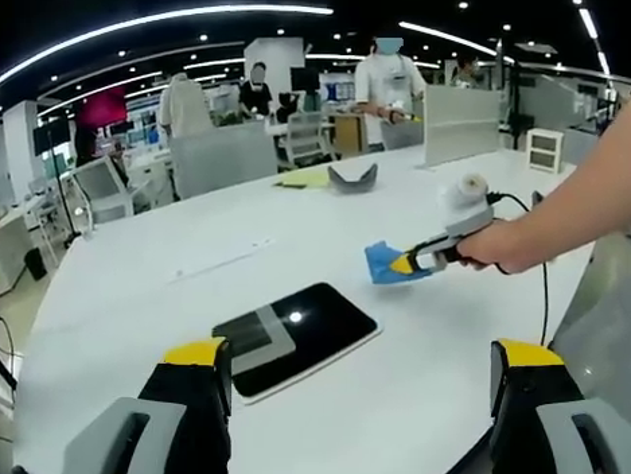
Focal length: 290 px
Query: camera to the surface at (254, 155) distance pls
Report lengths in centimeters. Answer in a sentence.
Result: The distance from the camera to the surface at (254, 155) is 129.0 cm.
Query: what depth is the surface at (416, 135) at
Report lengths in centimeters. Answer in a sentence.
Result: Measured from the camera, the surface at (416, 135) is 164.9 cm away.
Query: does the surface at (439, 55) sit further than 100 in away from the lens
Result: yes
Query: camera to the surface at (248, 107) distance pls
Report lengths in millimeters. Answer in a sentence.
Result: In this image, the depth of the surface at (248, 107) is roughly 3818 mm.
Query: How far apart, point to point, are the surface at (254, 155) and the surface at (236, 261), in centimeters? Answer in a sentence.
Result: A string stretched from the surface at (254, 155) to the surface at (236, 261) would measure 79.1 cm.
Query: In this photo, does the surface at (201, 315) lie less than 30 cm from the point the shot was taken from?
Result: no
